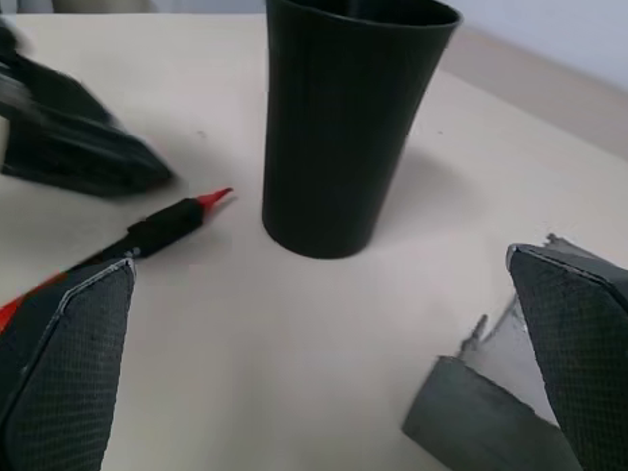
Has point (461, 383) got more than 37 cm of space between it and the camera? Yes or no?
No.
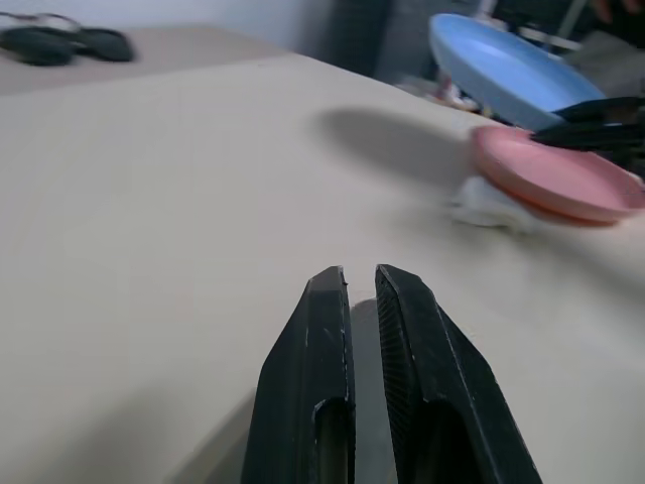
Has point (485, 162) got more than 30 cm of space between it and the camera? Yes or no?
Yes.
